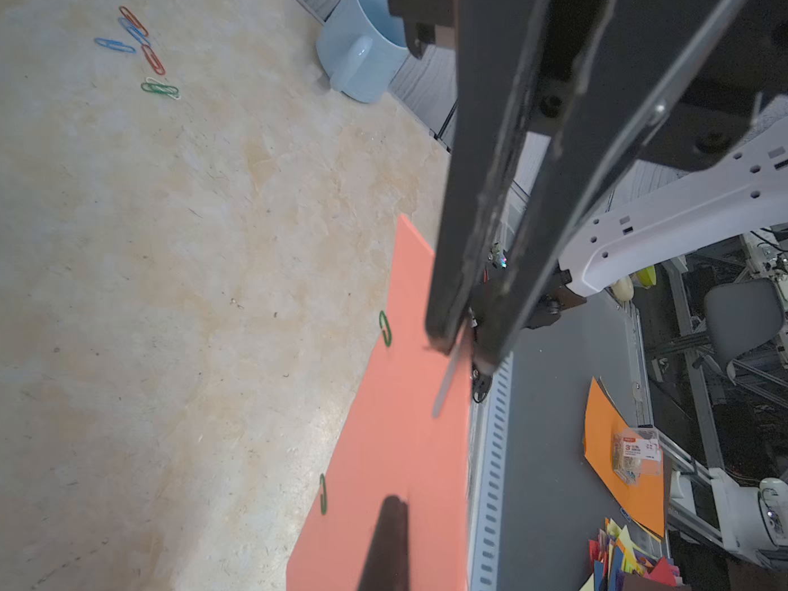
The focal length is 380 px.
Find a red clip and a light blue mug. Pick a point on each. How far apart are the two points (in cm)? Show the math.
Red clip: pixel (148, 51), depth ≈ 33.7 cm
Light blue mug: pixel (363, 53), depth ≈ 43.9 cm
Offset across the image ≈ 19.2 cm
Depth offset = 43.9 − 33.7 = 10.2 cm
Distance = √(offset across the image² + depth offset²) = √(19.2² + 10.2²) = 21.7 cm
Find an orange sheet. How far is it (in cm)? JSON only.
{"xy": [640, 497], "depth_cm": 62.0}
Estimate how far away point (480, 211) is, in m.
0.070
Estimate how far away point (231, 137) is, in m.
0.363
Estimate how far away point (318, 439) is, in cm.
32.6
